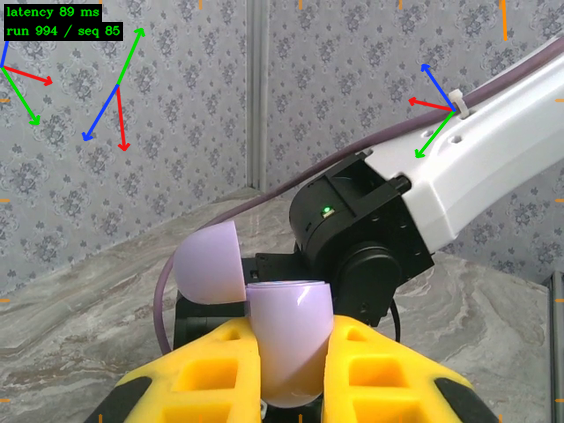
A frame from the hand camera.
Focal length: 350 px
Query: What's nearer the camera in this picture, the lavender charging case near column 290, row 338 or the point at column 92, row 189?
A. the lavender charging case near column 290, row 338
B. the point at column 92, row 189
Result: A
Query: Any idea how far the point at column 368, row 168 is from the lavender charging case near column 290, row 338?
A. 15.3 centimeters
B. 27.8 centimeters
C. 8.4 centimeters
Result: A
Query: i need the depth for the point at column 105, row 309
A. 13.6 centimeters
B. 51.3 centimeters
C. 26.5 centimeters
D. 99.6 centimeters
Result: B
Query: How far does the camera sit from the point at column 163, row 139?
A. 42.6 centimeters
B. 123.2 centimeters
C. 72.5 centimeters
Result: C
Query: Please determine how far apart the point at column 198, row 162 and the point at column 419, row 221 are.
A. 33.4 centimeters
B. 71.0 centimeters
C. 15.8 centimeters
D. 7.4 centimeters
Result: B
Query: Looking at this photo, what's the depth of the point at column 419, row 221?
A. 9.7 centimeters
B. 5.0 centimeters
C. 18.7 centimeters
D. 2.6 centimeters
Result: C
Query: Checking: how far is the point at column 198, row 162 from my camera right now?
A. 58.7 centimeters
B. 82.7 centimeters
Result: B
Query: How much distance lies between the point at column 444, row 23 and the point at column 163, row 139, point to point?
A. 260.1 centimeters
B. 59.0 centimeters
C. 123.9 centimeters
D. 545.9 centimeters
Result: B
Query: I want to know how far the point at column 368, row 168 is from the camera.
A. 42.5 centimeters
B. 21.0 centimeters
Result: B
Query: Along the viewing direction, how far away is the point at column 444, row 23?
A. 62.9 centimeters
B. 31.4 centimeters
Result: A
